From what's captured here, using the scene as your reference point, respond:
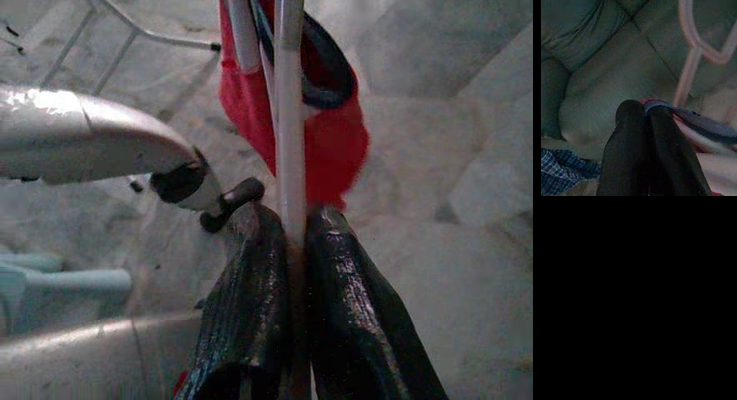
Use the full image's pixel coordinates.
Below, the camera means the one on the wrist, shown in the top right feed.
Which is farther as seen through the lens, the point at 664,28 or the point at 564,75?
the point at 564,75

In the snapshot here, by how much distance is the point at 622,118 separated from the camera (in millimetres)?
74

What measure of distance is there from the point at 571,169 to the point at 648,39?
482 millimetres

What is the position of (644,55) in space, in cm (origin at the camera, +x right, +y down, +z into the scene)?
(1.9, -13.8, 57.5)

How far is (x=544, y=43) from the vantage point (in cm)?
91.3

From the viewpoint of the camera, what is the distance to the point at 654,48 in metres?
0.570

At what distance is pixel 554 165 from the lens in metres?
0.442

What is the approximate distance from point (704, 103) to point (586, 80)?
532mm

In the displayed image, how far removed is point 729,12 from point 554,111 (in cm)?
73.0

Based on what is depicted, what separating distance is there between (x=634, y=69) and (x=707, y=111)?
37.7 cm

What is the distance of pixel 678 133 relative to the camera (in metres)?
0.069

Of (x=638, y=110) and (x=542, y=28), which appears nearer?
(x=638, y=110)

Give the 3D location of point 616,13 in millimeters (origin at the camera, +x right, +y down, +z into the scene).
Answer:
(-113, -416, 857)

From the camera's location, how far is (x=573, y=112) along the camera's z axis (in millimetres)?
684

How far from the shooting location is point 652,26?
642 mm

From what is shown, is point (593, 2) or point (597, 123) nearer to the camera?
point (597, 123)

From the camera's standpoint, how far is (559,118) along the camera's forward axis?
729mm
